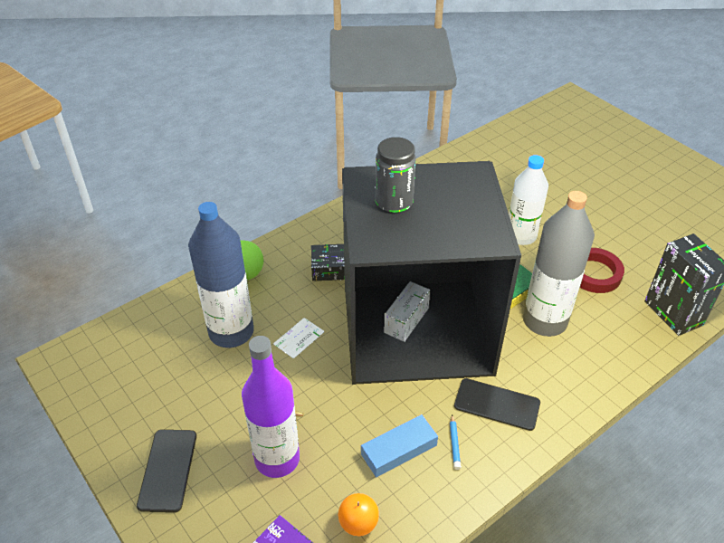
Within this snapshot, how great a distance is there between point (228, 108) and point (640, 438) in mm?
2152

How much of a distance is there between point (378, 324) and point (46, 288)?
5.082 feet

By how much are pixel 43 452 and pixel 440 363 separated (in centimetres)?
130.4

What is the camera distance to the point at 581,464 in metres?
2.090

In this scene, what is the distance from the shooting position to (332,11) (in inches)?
153.38

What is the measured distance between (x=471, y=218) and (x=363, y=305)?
35.8 centimetres

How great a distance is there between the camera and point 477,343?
1430 millimetres

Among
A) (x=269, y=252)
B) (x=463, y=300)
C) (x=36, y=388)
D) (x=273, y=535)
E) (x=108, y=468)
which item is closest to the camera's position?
(x=273, y=535)

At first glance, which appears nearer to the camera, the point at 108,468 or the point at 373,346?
the point at 108,468

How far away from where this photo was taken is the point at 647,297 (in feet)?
4.917

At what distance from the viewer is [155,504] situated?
120.0cm

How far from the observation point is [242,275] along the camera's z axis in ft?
4.389

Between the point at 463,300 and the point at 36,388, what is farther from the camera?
the point at 463,300

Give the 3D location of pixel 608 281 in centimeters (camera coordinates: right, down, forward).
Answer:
(49.4, 1.9, 152.0)

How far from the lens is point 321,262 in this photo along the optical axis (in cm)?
153.3

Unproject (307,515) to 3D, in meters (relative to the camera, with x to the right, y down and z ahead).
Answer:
(-0.086, 0.385, 1.196)

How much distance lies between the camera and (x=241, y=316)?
1.386m

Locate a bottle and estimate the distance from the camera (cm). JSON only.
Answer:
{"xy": [558, 268], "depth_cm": 132.1}
